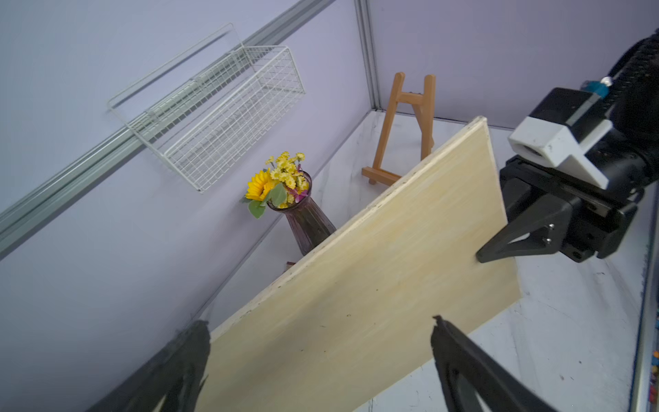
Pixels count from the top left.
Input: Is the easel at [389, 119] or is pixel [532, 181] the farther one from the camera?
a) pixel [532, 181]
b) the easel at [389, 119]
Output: b
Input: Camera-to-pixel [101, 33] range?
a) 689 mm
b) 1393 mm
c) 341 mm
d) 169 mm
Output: c
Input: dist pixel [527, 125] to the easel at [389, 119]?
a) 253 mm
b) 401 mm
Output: b
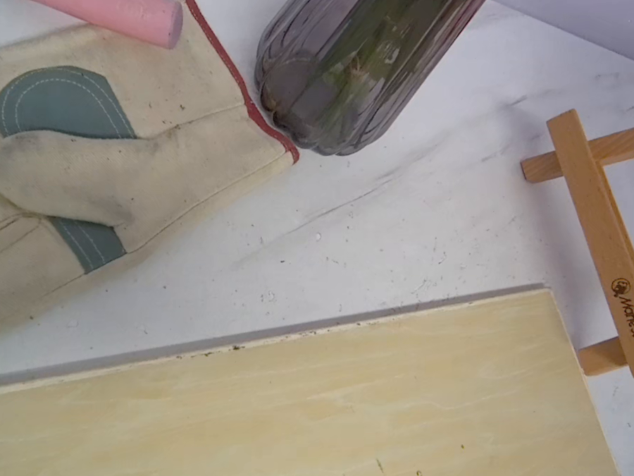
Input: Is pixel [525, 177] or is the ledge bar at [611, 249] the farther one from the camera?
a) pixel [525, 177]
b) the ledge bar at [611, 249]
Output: a
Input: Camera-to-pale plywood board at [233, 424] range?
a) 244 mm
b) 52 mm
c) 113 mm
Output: a
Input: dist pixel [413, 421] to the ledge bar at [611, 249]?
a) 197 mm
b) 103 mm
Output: a
